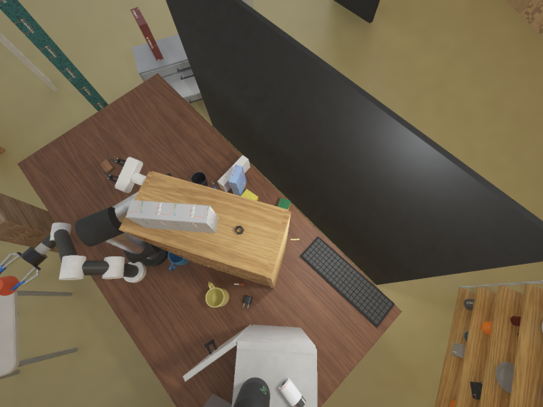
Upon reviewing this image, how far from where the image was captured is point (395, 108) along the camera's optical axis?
240.5cm

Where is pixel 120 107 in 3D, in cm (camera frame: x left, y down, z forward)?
(89.1, -56.7, 154.3)

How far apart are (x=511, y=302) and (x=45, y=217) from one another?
294.1 cm

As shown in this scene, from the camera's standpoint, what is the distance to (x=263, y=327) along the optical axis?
1044 mm

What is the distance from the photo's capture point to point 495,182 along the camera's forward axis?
2.132 meters

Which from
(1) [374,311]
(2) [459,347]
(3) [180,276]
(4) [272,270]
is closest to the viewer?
(4) [272,270]

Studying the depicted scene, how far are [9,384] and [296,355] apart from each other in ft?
7.272

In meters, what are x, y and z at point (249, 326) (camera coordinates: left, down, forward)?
(0.088, 0.492, 1.045)

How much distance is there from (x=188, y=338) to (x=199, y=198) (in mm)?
752

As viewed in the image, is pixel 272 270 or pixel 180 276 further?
pixel 180 276

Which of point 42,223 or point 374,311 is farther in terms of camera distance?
point 42,223

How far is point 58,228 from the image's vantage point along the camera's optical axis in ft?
3.869

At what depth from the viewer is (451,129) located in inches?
91.11

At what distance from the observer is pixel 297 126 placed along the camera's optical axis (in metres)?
1.214

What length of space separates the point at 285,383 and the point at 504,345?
1498 mm

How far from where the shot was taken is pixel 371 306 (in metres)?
1.126

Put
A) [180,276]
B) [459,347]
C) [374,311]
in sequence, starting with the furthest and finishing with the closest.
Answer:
[459,347] → [180,276] → [374,311]

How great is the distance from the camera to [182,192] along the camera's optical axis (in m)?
0.679

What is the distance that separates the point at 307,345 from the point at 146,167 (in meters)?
1.192

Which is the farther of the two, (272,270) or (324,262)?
(324,262)

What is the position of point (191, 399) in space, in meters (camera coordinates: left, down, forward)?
(0.316, 0.777, 1.038)

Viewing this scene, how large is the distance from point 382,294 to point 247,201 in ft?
2.719

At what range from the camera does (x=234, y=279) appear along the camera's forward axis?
3.908 ft
